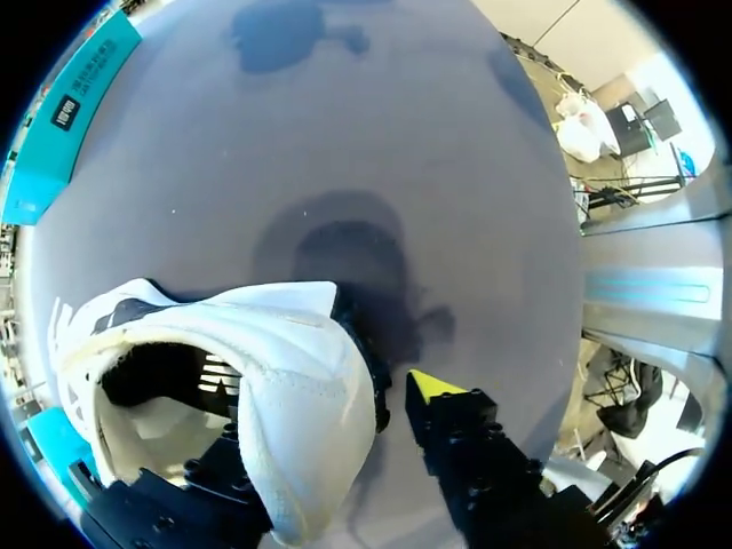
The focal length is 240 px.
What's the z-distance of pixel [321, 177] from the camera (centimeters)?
14.7 centimeters

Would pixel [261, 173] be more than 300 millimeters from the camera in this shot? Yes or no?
no

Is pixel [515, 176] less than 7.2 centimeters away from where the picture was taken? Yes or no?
no

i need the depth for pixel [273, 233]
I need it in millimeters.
145 millimeters

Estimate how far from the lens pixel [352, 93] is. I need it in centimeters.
14.7 centimeters

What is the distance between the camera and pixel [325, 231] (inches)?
5.8 inches

